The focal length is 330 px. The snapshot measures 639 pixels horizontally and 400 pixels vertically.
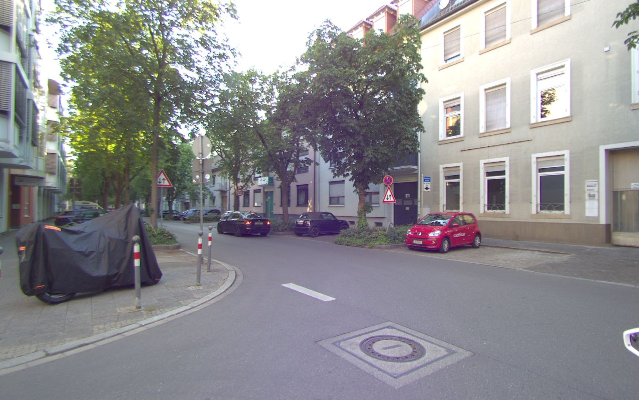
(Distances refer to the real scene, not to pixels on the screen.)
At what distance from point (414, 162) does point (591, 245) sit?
974 centimetres

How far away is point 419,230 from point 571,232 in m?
6.75

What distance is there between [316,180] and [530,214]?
55.7 feet

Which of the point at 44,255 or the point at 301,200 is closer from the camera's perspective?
the point at 44,255

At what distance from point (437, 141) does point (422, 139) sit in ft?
3.59

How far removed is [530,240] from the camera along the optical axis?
13981 millimetres

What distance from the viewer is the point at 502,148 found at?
52.3 feet

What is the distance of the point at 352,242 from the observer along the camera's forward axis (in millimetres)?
14563

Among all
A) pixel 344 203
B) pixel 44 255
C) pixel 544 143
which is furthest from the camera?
pixel 344 203

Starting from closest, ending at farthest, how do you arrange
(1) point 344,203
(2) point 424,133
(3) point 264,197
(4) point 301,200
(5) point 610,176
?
(5) point 610,176 → (2) point 424,133 → (1) point 344,203 → (4) point 301,200 → (3) point 264,197

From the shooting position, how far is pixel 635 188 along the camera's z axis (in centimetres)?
1251

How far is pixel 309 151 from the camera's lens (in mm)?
29378

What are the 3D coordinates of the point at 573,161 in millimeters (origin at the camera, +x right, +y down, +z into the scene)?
(10471, -1637, 13611)

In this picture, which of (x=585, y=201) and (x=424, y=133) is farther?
(x=424, y=133)

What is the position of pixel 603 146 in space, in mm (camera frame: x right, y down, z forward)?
(11153, -2116, 12976)

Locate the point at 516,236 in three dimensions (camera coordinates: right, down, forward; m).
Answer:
(9.10, 1.53, 15.34)

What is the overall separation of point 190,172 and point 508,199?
561 inches

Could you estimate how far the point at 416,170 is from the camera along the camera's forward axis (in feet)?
65.4

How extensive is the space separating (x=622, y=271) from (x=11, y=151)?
19859 mm

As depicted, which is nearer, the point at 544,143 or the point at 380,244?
the point at 380,244

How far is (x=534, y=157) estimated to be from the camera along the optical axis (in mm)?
14910

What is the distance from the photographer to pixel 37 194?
31927 millimetres

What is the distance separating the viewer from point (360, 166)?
49.6 feet
